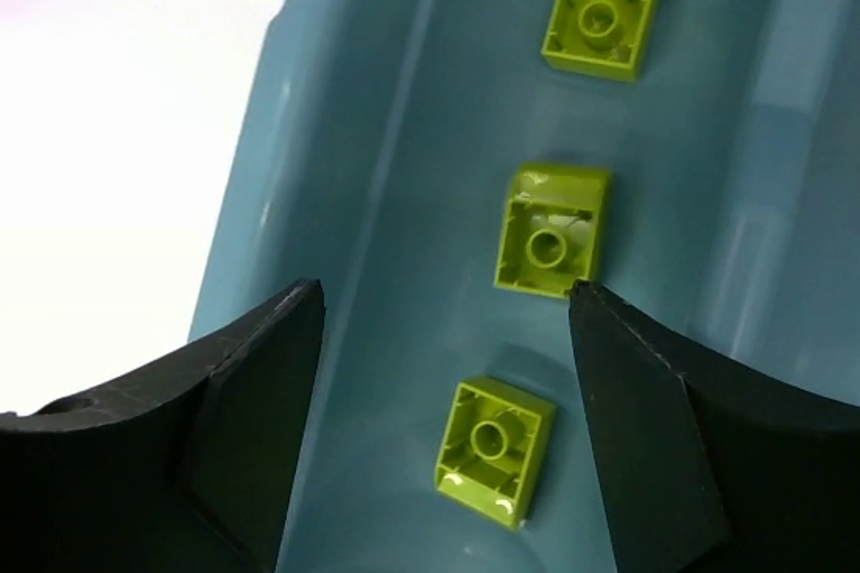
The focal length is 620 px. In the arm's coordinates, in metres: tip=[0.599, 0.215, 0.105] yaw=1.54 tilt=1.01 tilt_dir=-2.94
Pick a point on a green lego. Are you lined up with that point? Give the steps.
Green lego: at (499, 427)
Spot straight below the gripper: (512, 289)
Offset right in the image ≈ -0.006 m
Offset up in the image ≈ -0.046 m
Image right, in the arm's axes = (cos(yaw), sin(yaw)) = (cos(1.54), sin(1.54)) = (0.031, 1.000)
Image up, in the arm's axes = (-sin(yaw), cos(yaw)) = (-1.000, 0.031)
Move = offset right * image right + offset up * image up = -0.006 * (0.031, 1.000) + (-0.046) * (-1.000, 0.031) = (0.046, -0.007) m
New position = tip + move = (0.599, 0.215) + (0.046, -0.007) = (0.645, 0.208) m
Length of the move = sqrt(0.046^2 + (-0.007)^2) = 0.047 m
Lined up (within 0.02 m)? 0.047 >= 0.02, so no
